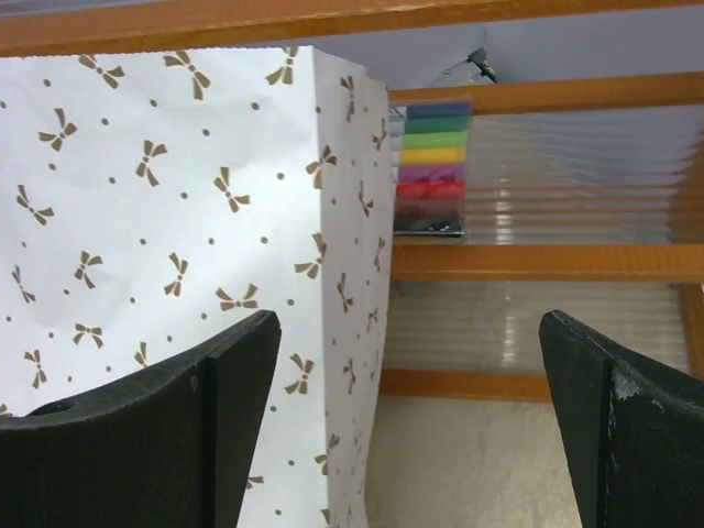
With the gripper as reference, the paper bag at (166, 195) sits to the left.
Along where the gripper points, the separation between its tips and the paper bag is two inches.
